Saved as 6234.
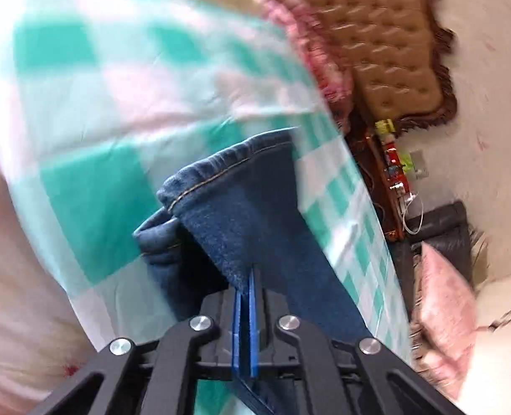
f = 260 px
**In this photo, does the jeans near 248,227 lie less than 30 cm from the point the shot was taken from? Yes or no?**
yes

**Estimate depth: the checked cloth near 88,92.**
11.6 cm

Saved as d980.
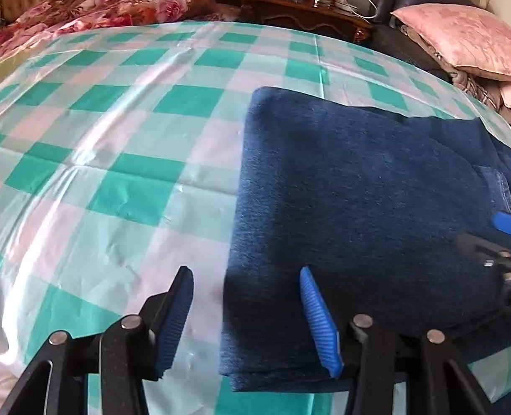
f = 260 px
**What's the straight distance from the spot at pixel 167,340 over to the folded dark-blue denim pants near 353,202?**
12.8 cm

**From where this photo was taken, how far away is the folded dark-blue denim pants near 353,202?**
15.3 cm

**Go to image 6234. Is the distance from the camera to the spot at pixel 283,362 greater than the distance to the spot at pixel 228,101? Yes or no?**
no

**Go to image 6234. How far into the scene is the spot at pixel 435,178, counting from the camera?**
132.5 cm

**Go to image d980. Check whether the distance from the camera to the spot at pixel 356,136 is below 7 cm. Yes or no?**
no

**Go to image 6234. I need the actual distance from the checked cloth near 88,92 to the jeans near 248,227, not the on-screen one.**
12.3 cm

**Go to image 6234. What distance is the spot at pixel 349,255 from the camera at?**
36.7 cm

